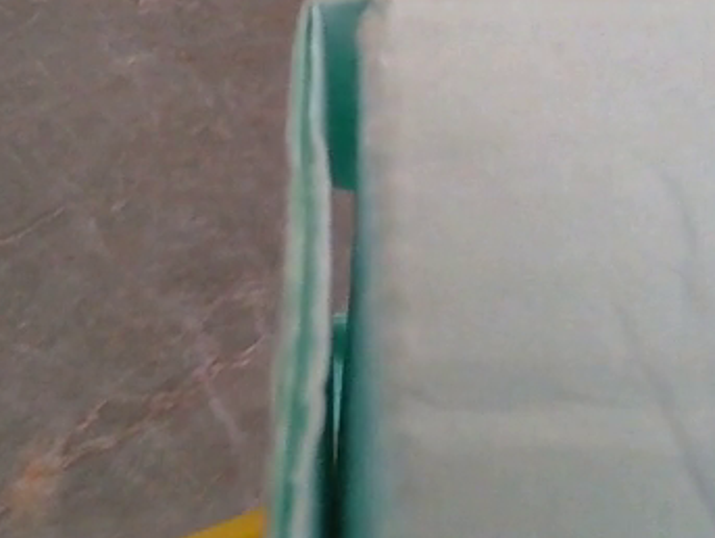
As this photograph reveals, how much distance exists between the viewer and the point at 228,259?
279 mm

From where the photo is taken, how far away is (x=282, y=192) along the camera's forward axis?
0.319 m

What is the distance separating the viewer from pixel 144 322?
24.1 centimetres

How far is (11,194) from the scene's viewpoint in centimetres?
23.2

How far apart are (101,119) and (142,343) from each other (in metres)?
0.084

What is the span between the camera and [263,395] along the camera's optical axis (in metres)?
0.257

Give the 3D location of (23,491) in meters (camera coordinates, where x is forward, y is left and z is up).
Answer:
(0.191, 0.078, -0.052)

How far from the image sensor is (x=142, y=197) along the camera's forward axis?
0.267m

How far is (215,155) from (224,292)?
62 mm

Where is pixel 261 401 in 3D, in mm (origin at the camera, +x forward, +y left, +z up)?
(255, 30, -41)

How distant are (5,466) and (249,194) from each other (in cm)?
14.1

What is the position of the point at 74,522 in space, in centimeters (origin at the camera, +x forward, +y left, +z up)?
(19.6, 6.7, -6.0)

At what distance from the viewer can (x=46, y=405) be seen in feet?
0.676

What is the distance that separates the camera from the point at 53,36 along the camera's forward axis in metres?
0.278

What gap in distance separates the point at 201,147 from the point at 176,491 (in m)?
0.132

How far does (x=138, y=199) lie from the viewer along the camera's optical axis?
0.265 m
